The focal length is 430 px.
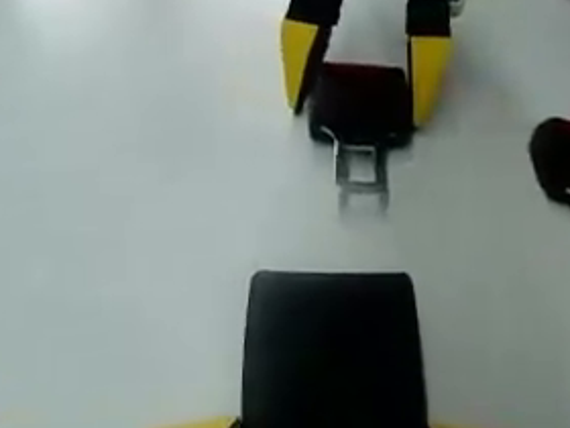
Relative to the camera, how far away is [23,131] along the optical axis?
25.3 centimetres

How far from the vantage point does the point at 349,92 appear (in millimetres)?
212

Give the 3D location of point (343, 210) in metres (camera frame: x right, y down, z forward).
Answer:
(0.026, -0.001, 0.190)

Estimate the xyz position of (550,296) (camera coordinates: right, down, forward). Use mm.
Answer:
(109, 34, 153)

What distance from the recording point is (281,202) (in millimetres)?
194

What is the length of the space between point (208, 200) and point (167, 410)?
9.8cm

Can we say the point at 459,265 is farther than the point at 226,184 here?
No

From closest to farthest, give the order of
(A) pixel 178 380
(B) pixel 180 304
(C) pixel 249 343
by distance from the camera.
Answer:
(C) pixel 249 343
(A) pixel 178 380
(B) pixel 180 304

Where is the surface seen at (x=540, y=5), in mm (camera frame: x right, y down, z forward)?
(294, -250, 402)

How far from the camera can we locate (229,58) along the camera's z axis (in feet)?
0.97

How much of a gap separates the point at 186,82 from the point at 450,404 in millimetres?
243

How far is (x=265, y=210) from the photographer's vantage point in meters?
0.19

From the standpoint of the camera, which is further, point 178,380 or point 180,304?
point 180,304

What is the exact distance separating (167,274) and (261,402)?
0.08 m

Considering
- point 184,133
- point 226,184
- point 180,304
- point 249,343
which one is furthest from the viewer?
point 184,133

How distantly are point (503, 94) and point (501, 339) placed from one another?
0.18 meters

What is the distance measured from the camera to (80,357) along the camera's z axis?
0.477 feet

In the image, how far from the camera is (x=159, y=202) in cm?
19.9

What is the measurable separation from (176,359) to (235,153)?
11.2 cm

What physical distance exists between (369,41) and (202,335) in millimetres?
253

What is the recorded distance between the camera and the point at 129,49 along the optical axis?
0.32m

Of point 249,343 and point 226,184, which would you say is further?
point 226,184

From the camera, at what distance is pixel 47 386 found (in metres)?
0.14
